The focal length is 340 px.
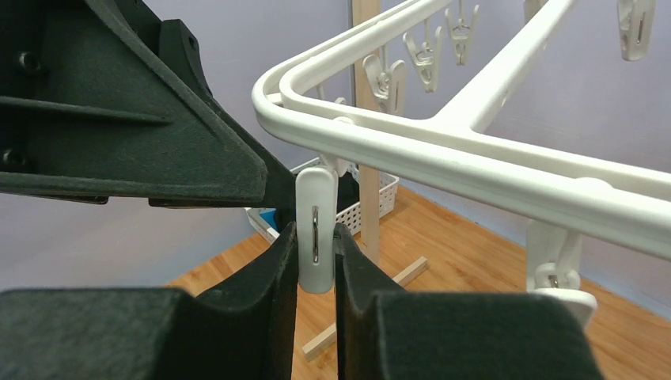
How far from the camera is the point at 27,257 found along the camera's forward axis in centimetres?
52.7

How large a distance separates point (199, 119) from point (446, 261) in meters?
0.61

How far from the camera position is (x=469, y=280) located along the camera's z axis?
599mm

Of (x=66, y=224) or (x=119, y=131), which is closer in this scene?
(x=119, y=131)

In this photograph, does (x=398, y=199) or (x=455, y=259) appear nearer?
(x=455, y=259)

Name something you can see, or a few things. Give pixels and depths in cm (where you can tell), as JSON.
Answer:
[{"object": "white clip", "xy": [316, 229], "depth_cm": 13.0}, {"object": "white perforated basket", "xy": [384, 194]}]

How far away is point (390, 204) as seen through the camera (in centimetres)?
75.1

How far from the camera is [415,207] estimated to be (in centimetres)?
77.3

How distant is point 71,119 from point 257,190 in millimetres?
63

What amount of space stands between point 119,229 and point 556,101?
761mm

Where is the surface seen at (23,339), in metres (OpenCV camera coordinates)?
(-0.029, 0.014, 0.031)

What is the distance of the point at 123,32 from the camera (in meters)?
0.10

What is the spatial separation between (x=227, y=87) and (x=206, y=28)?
10.4 centimetres

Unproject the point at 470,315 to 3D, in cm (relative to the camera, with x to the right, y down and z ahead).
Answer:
(1.3, 1.2, 3.3)

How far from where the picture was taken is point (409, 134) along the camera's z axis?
4.53 inches

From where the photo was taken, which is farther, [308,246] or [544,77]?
[544,77]

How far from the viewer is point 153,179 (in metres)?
0.11

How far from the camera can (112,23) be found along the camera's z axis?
10.4 centimetres
